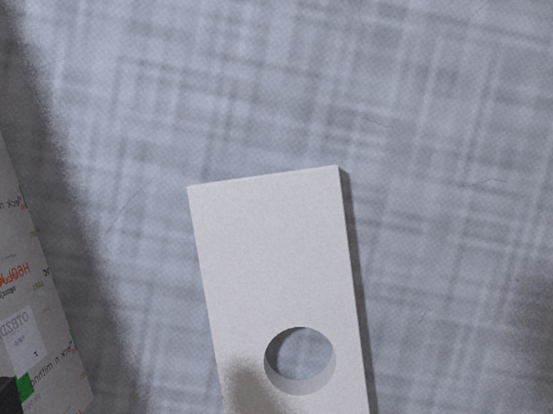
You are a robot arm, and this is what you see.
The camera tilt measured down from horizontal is 83 deg.
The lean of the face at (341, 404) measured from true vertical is 90 deg.
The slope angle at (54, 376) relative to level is 90 deg.
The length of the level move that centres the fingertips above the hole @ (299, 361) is 0.034 meters.
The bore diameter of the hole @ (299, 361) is 0.029 meters.
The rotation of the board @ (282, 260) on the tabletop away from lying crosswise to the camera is 82 deg.
